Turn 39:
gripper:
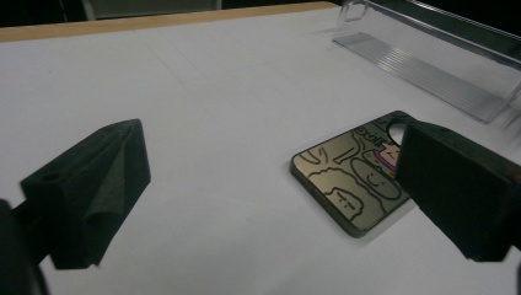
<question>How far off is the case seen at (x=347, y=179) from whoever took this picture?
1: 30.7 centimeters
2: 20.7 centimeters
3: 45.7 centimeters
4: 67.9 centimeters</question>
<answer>2</answer>
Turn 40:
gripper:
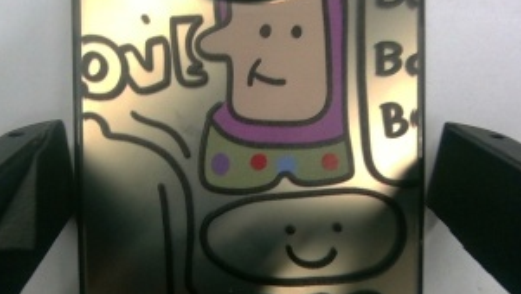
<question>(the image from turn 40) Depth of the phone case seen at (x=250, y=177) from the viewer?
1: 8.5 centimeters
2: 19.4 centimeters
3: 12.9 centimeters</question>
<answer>1</answer>
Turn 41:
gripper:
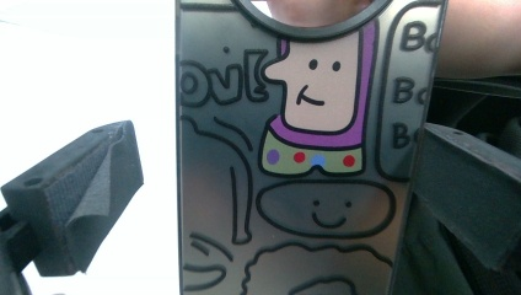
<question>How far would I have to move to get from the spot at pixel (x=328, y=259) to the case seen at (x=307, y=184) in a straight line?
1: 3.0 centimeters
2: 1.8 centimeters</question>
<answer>1</answer>
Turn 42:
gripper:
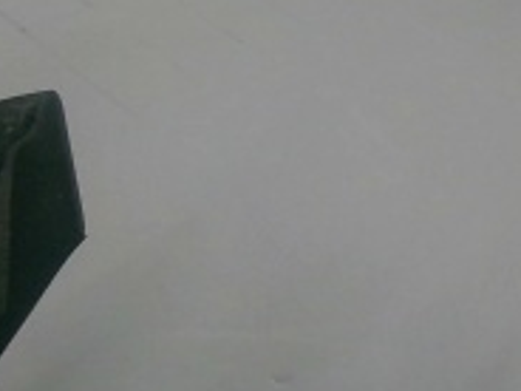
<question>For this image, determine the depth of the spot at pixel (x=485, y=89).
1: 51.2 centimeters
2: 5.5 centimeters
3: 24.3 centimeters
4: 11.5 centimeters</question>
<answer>3</answer>
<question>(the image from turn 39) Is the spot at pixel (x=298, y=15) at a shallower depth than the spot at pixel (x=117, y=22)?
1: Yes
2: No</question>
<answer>2</answer>
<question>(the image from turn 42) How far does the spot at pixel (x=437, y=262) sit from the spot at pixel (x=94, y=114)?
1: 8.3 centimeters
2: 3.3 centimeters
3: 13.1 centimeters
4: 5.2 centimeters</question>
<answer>3</answer>
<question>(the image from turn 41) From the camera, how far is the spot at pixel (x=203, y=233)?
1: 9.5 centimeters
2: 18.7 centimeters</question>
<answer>1</answer>
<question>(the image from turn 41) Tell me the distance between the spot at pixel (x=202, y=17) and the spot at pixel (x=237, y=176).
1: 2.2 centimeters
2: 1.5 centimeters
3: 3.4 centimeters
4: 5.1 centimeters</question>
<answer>4</answer>
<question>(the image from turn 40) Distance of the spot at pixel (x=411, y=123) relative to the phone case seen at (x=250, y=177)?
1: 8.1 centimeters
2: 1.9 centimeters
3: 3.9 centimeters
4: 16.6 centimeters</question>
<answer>3</answer>
